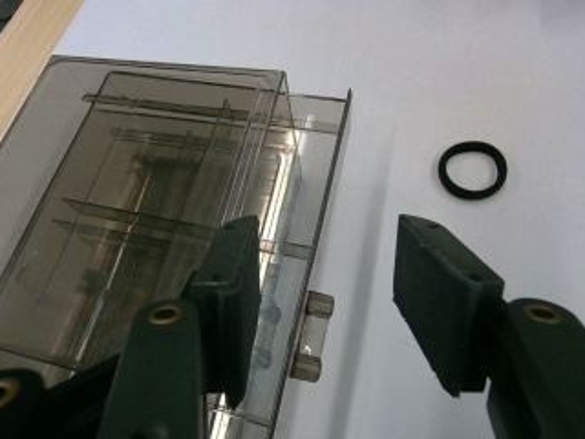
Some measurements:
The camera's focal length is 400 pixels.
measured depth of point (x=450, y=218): 263 millimeters.
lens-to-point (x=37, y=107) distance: 211 millimeters.
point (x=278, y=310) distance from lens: 249 millimeters.
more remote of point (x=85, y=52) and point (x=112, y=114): Point (x=85, y=52).
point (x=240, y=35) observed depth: 355 millimeters.
